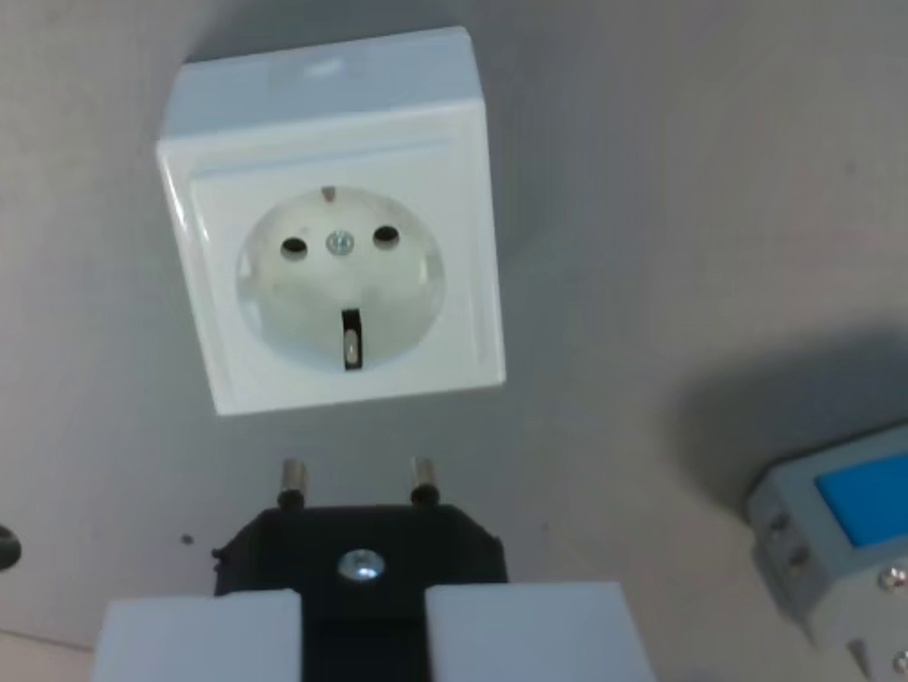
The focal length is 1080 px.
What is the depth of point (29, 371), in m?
0.278
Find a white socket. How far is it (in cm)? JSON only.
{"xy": [326, 168], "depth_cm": 19.7}
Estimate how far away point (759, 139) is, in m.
0.249
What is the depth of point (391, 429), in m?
0.286
